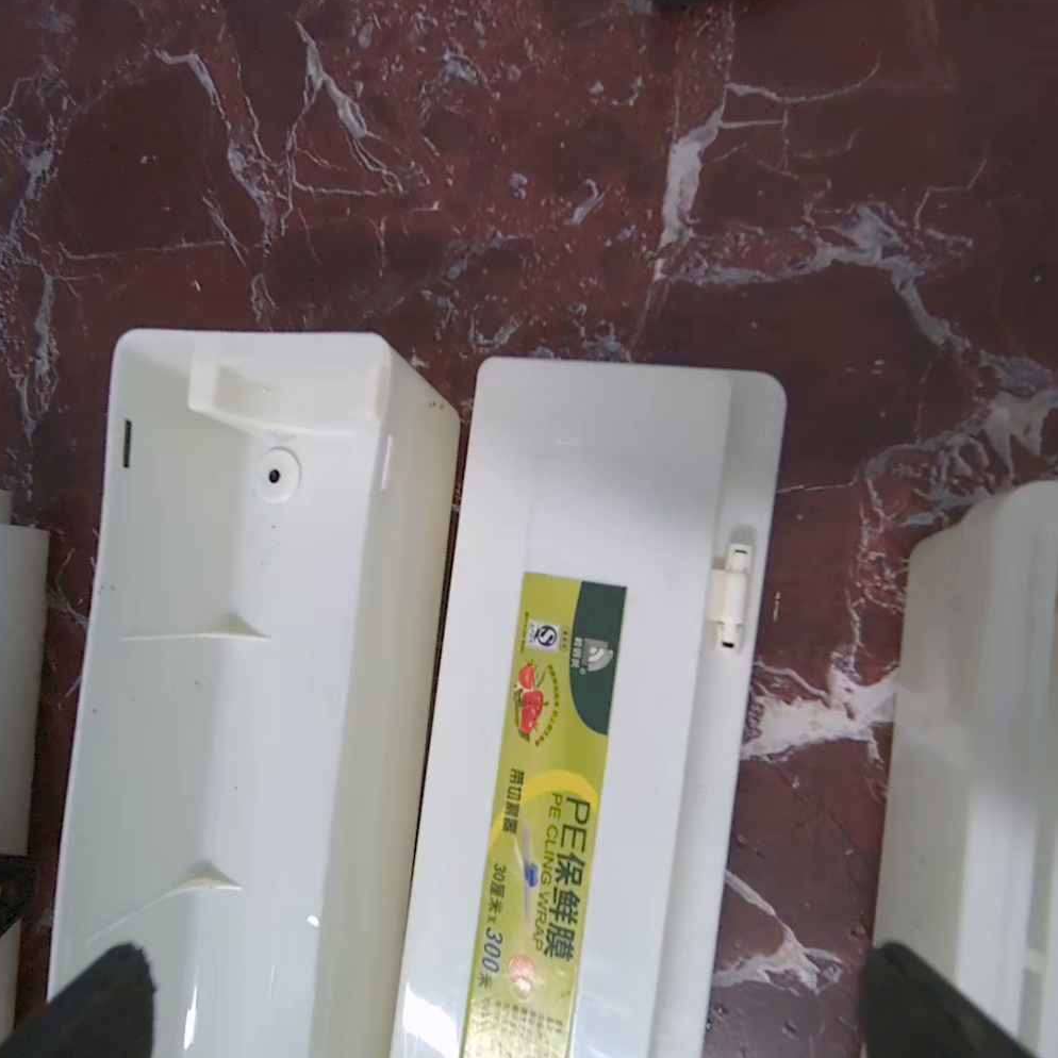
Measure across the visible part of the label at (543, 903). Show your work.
Actual size ~ 3.0 cm
Edges: (481, 896), (587, 909)
Apparent size = sqrt((587 - 481)**2 + (909 - 896)**2) = 107 px
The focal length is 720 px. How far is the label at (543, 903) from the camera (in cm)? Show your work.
Distance = focal length * actual size / apparent size = 720 * 3.0 / 107 = 20.2 cm
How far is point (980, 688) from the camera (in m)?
0.137
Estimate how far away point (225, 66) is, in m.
0.286
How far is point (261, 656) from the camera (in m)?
0.270
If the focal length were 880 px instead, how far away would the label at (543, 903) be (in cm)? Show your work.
Distance = focal length * actual size / apparent size = 880 * 3.0 / 107 = 24.7 cm
